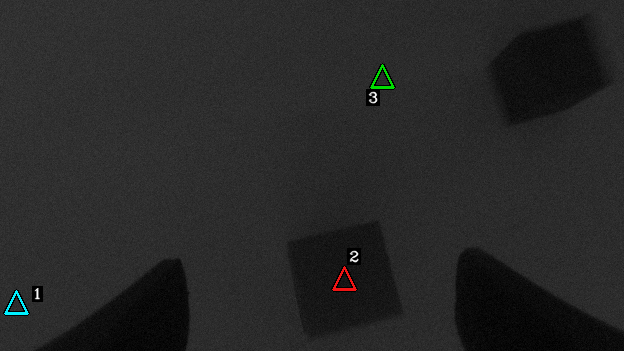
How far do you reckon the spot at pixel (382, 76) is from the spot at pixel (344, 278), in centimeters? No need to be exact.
19 cm
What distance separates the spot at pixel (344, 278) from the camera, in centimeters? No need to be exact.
21 cm
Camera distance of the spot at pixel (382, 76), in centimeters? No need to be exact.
34 cm
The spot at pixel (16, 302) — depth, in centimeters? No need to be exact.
29 cm
